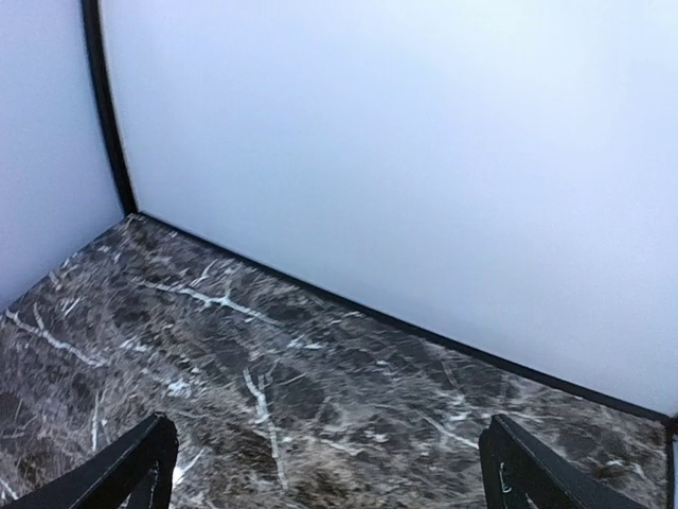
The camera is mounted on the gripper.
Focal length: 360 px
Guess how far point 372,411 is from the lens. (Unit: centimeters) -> 41.7 centimeters from the camera.
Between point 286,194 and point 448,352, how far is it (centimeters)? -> About 32.9 centimeters, straight-line.
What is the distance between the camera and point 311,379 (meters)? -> It's roughly 0.450 meters from the lens.
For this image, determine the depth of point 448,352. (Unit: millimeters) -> Somewhere near 492 millimeters.
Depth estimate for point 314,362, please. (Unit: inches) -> It's 18.6 inches away.
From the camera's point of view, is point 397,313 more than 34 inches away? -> no
